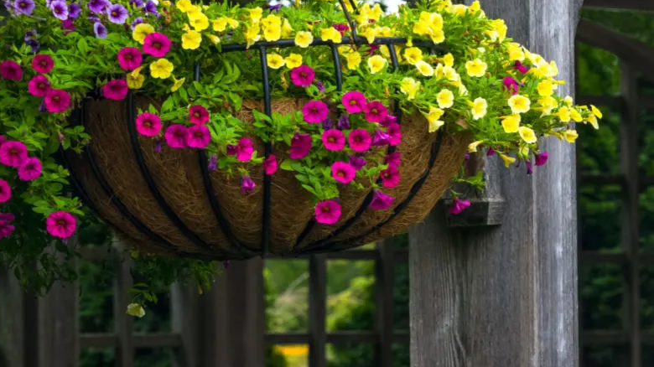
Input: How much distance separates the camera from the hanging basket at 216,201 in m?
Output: 1.87
